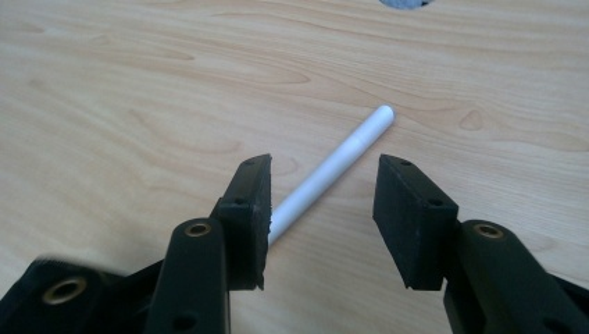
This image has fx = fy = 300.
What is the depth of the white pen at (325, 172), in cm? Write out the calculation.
Real span ≈ 1.3 cm
Edge pixels: (319, 166), (335, 181)
Apparent span = √((335 - 319)² + (181 - 166)²) = 22 px
Depth = focal length × real span / apparent span = 300 × 1.3 / 22 = 17.7 cm
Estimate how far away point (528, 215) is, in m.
0.151
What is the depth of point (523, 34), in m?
0.194
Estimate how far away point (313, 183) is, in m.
0.167
